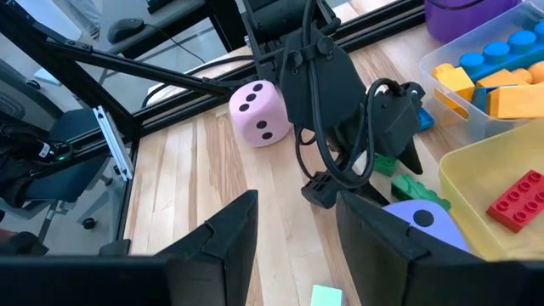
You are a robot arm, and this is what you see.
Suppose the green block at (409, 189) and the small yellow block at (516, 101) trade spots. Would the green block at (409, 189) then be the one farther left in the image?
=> No
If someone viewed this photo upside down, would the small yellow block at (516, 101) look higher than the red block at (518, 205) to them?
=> No
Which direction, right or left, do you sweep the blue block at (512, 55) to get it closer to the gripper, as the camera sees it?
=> Left
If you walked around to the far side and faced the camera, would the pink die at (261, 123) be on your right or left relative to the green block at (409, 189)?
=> Right
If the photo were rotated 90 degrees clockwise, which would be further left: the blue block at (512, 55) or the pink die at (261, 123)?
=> The pink die
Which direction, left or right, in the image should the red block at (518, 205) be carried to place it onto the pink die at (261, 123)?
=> Left
